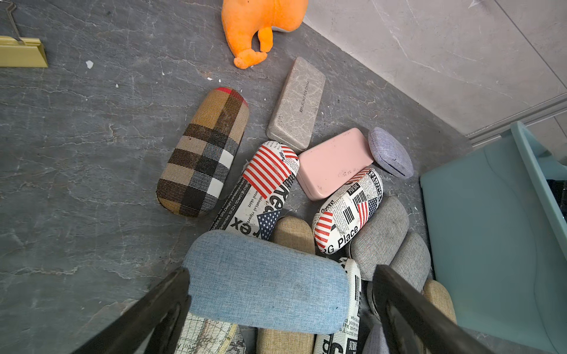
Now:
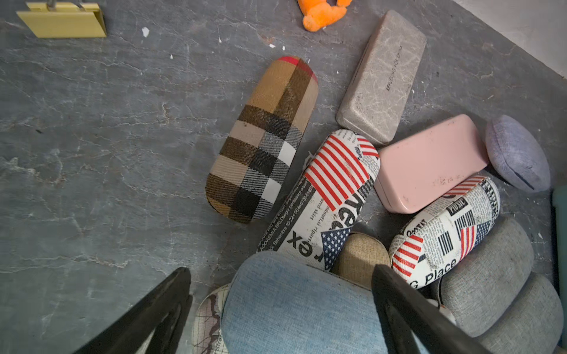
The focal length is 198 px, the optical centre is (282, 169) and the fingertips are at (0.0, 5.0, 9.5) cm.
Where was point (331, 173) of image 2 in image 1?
[262, 171]
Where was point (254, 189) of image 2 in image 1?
[200, 187]
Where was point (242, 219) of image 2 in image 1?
[192, 212]
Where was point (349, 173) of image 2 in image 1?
[276, 170]
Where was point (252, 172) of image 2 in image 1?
[198, 174]
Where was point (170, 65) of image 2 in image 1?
[116, 93]
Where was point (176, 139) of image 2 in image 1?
[125, 155]
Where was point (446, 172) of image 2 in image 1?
[346, 167]
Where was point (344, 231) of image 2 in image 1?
[274, 212]
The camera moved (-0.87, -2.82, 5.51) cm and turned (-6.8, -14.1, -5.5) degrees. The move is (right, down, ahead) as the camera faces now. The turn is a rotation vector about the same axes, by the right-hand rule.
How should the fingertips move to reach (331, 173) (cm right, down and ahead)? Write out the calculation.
Match in image 1: (262, 171)
Lens distortion: small
Corrected for the turn = (262, 171) rotated by (6.8, 14.1, 5.5) degrees = (312, 148)
Shift in y = 148 - 173 = -25 px
Pixels from centre = 148 - 169 = -21 px
Depth = (focal length * move down - pixels from centre * move ahead) / shift = (198 * (-2.82) - (-21) * 5.51) / (-25) = (-558.36 - (-115.71)) / (-25) = -442.65 / (-25) = 17.7 cm
Right of the camera = (x - centre x) * depth / focal length = (331 - 282) * 17.7 / 198 = 4.4 cm
Down from the camera = (y - centre y) * depth / focal length = (173 - 169) * 17.7 / 198 = 0.4 cm
From the fingertips = (right, down, depth) - fingertips = (4.4, 0.4, 17.7) - (0.0, 5.0, 9.5) = (4.4, -4.6, 8.2) cm
Between the fingers? no
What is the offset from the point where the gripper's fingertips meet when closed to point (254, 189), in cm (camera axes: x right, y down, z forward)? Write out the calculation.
Match in image 1: (200, 187)
Lens distortion: small
Corrected for the turn = (200, 187) rotated by (6.8, 14.1, 5.5) degrees = (253, 158)
Shift in y = 158 - 189 = -31 px
Pixels from centre = 158 - 169 = -11 px
Depth = (focal length * move down - pixels from centre * move ahead) / shift = (198 * (-2.82) - (-11) * 5.51) / (-31) = (-558.36 - (-60.61)) / (-31) = -497.75 / (-31) = 16.1 cm
Right of the camera = (x - centre x) * depth / focal length = (254 - 282) * 16.1 / 198 = -2.3 cm
Down from the camera = (y - centre y) * depth / focal length = (189 - 169) * 16.1 / 198 = 1.6 cm
From the fingertips = (right, down, depth) - fingertips = (-2.3, 1.6, 16.1) - (0.0, 5.0, 9.5) = (-2.3, -3.4, 6.6) cm
Between the fingers? no
